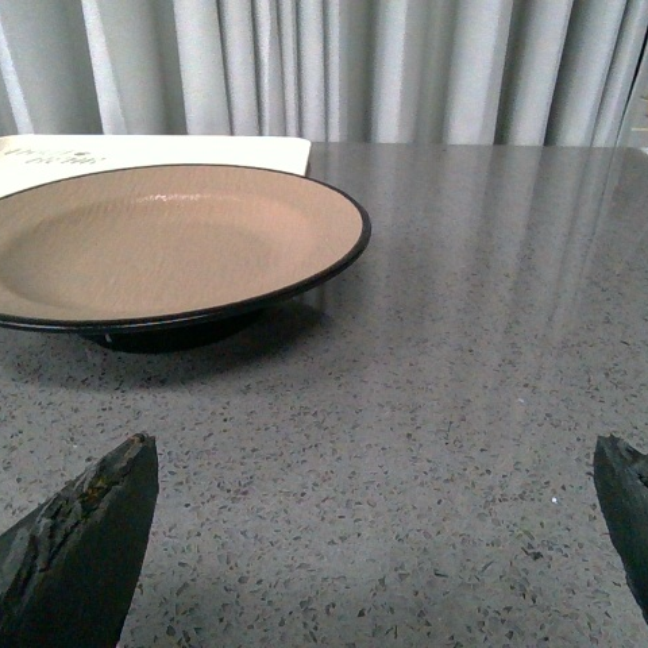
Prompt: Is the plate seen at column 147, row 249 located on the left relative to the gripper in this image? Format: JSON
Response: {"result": true}

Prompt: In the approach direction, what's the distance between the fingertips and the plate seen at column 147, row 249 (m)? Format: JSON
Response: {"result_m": 0.233}

